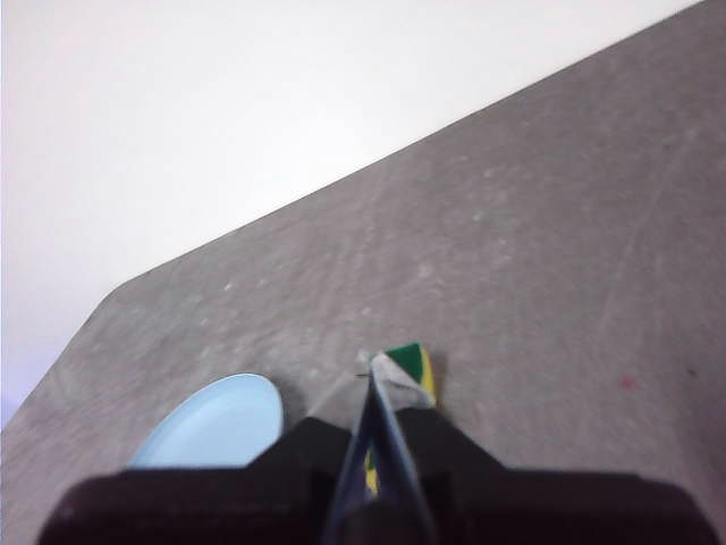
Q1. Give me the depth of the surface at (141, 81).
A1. 79.7 centimeters or so.

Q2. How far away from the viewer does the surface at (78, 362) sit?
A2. Around 89.6 centimeters.

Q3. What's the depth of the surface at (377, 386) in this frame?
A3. 11.3 centimeters or so.

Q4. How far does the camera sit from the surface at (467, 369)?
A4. 40.8 centimeters, roughly.

